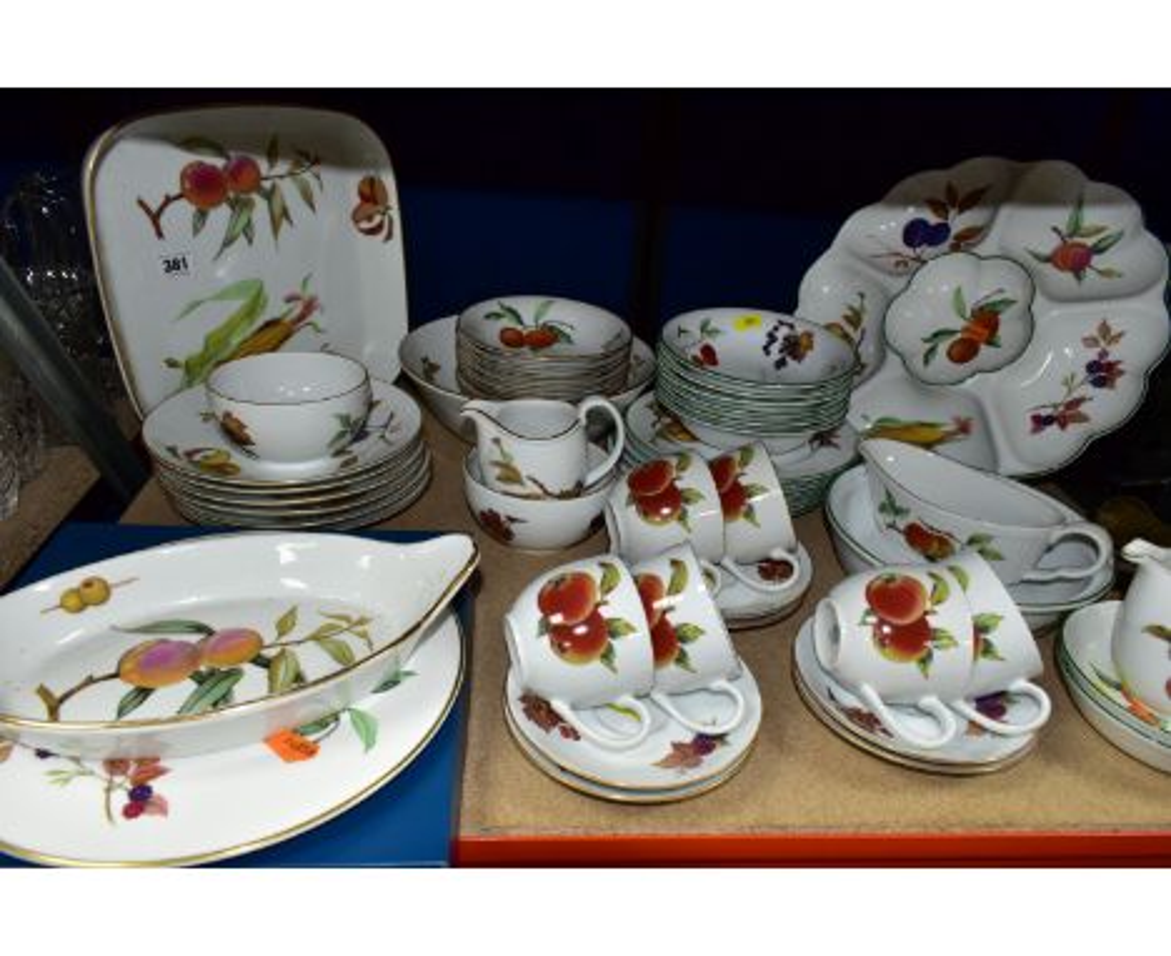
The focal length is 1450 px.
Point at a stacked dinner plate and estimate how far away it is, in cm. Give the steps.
Location: (288, 489)
Edges: (156, 469), (429, 471)
Size in pixels = sqrt((429 - 156)**2 + (471 - 469)**2) = 273 px
Physical size ~ 23.2 cm
Distance = focal length * physical size / size in pixels = 1450 * 23.2 / 273 = 123.2 cm
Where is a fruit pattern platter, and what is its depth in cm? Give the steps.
Location: (243, 241)
Edges: (91, 244), (401, 239)
Size in pixels = sqrt((401 - 91)**2 + (244 - 239)**2) = 310 px
Physical size ~ 28.4 cm
Distance = focal length * physical size / size in pixels = 1450 * 28.4 / 310 = 132.8 cm
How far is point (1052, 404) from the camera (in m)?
1.31
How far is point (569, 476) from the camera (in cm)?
121.1
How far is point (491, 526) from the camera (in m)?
1.24
